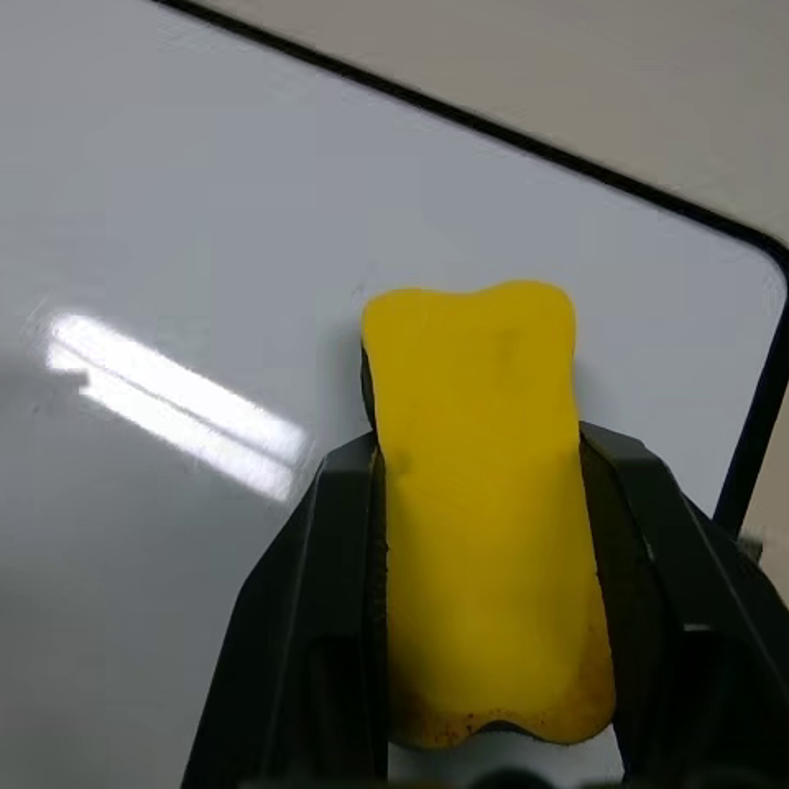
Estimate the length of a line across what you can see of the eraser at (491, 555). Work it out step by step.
Physical span: about 6.3 cm
Endpoints: (472, 292), (504, 722)
Apparent span = sqrt((504 - 472)^2 + (722 - 292)^2) = 431 px
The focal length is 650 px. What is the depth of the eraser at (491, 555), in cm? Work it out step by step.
Depth = focal length * physical span / apparent span = 650 * 6.3 / 431 = 9.5 cm
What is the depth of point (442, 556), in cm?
8.9
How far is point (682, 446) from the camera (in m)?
0.112
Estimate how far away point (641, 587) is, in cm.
7.0
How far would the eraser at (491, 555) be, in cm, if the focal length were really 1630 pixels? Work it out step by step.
Depth = focal length * physical span / apparent span = 1630 * 6.3 / 431 = 23.8 cm
